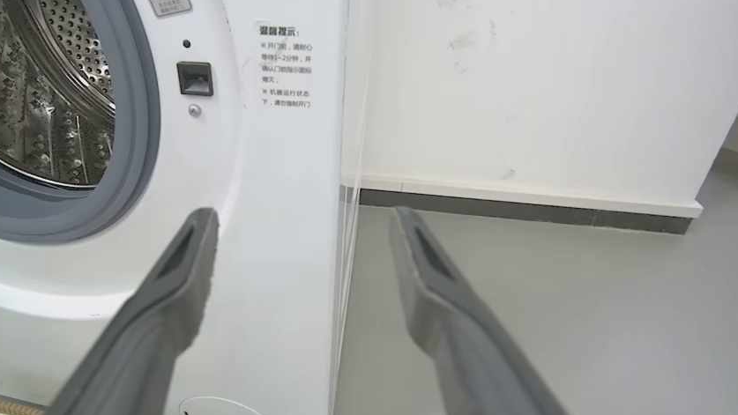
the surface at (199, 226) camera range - 9.5 centimeters
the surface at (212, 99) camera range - 28.0 centimeters
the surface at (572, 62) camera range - 83.6 centimeters
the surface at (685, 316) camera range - 81.5 centimeters
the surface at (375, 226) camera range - 97.3 centimeters
